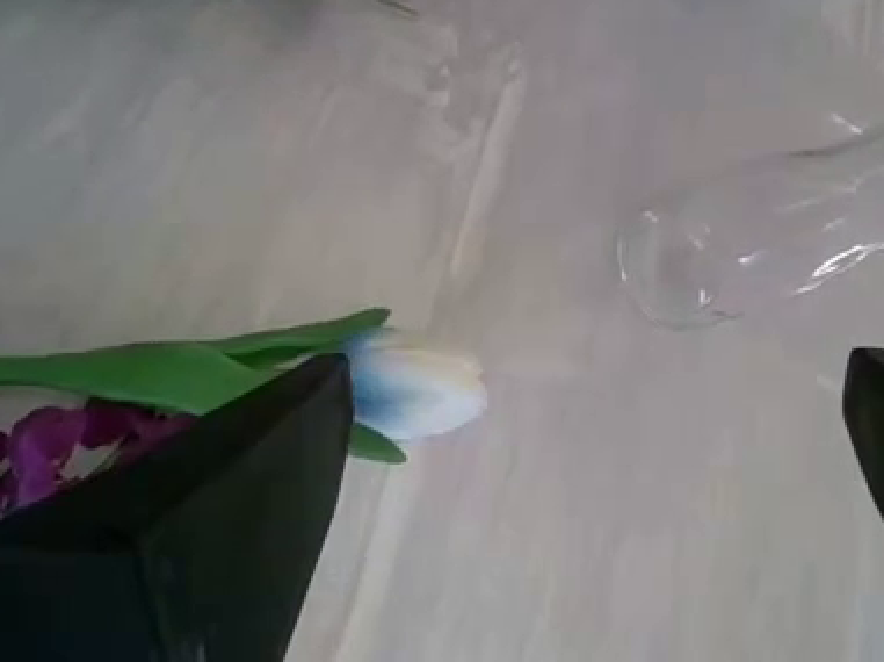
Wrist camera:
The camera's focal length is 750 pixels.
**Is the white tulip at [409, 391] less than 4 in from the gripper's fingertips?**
no

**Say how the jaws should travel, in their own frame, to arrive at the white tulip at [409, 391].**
left 1.7 in, down 2.2 in, forward 3.9 in

